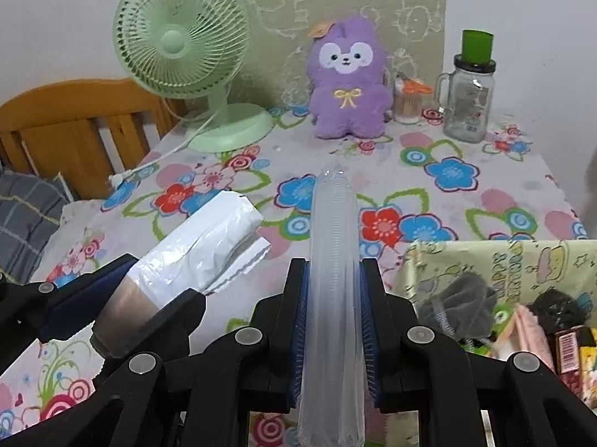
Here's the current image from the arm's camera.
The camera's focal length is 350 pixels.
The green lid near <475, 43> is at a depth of 47cm.
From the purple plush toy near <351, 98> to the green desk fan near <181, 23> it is 29cm.
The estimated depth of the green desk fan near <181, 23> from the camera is 41cm.
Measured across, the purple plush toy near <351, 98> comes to 12cm.
